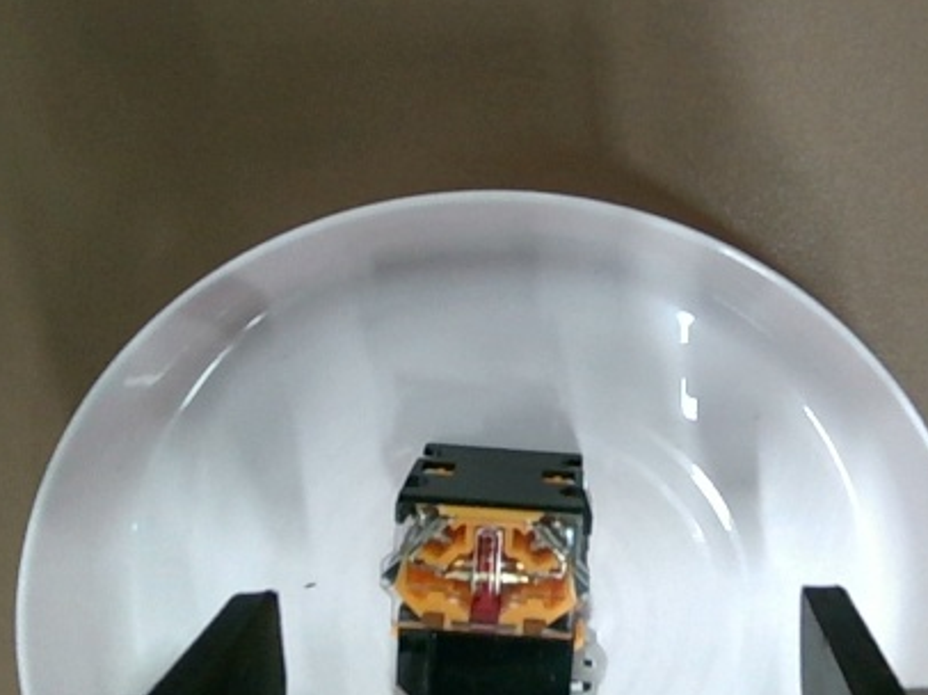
How far are you from the orange switch located at (494, 584)? Measure from the fingertips. Give it in cm. Use a full sentence.
Measured from the fingertips, the orange switch located at (494, 584) is 1.3 cm away.

